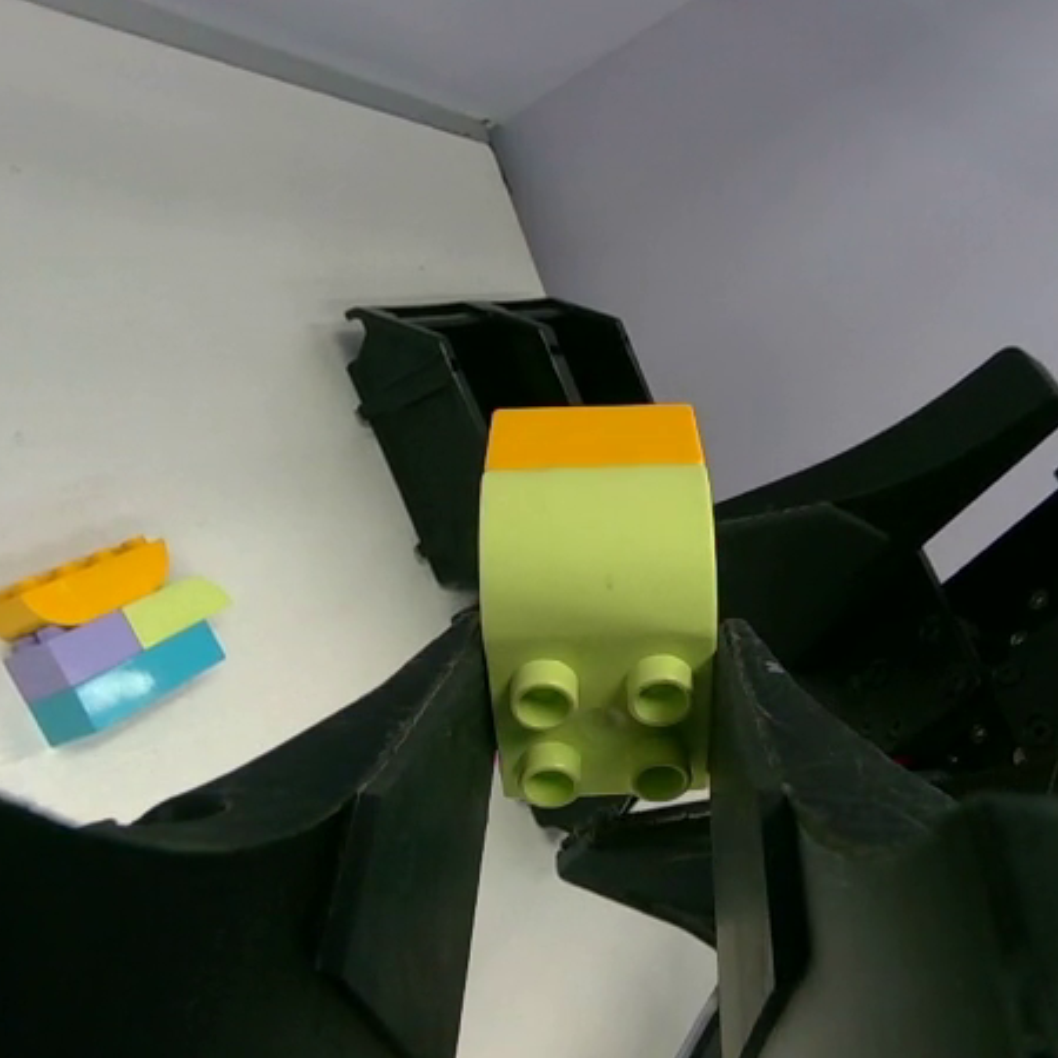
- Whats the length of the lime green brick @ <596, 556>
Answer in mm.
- 48 mm.
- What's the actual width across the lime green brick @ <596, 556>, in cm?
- 3.1 cm.
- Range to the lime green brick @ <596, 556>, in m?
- 0.120 m.
